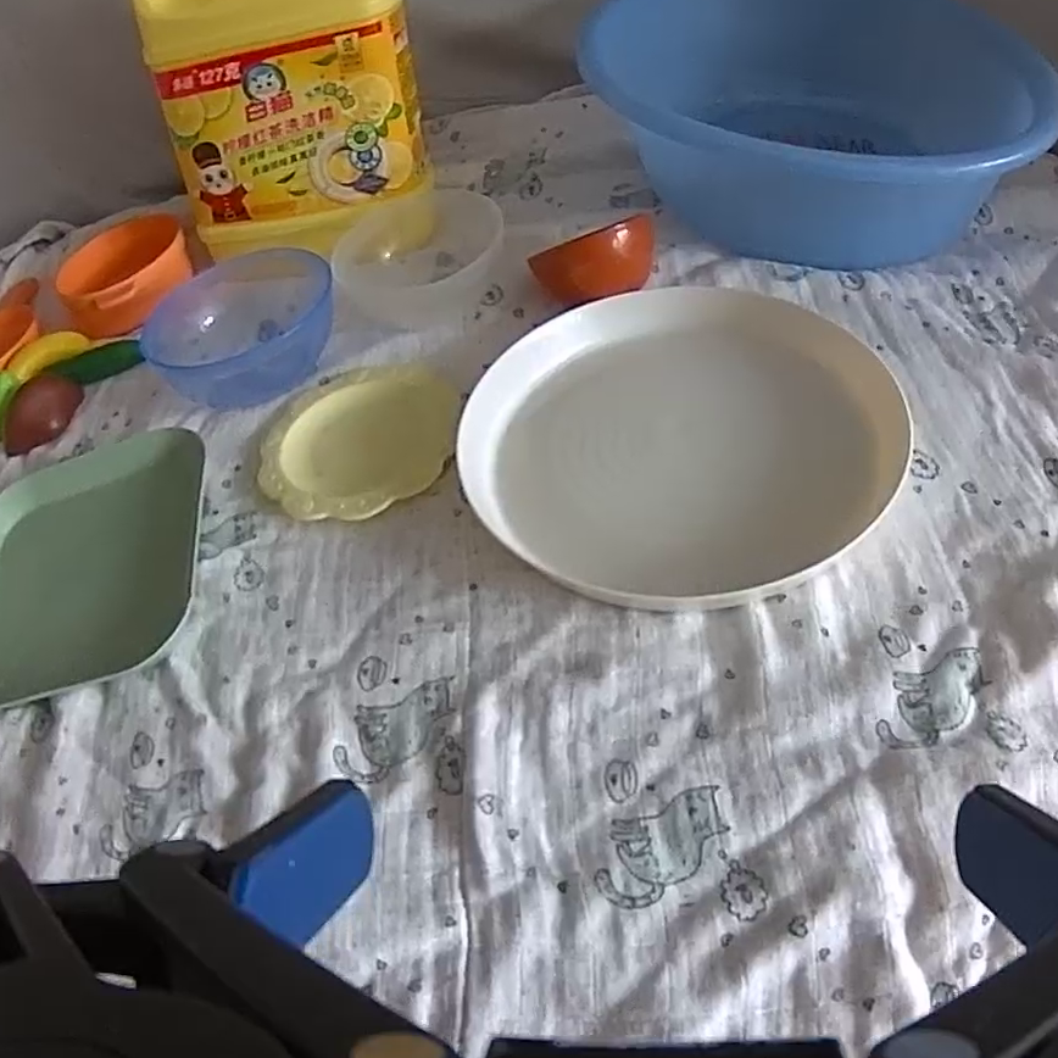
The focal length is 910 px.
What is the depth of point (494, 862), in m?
0.27
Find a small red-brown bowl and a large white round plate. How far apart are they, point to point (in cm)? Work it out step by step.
Small red-brown bowl: at (610, 259), depth ≈ 42.1 cm
Large white round plate: at (663, 446), depth ≈ 38.7 cm
Offset across the image ≈ 10.1 cm
Depth offset = 42.1 - 38.7 = 3.4 cm
Total distance = √(offset across the image² + depth offset²) = √(10.1² + 3.4²) = 10.7 cm
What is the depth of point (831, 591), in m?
0.33
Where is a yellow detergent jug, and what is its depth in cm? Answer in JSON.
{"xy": [284, 78], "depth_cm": 40.0}
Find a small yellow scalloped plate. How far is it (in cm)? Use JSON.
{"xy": [372, 435], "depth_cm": 39.8}
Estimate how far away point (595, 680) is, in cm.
31.3
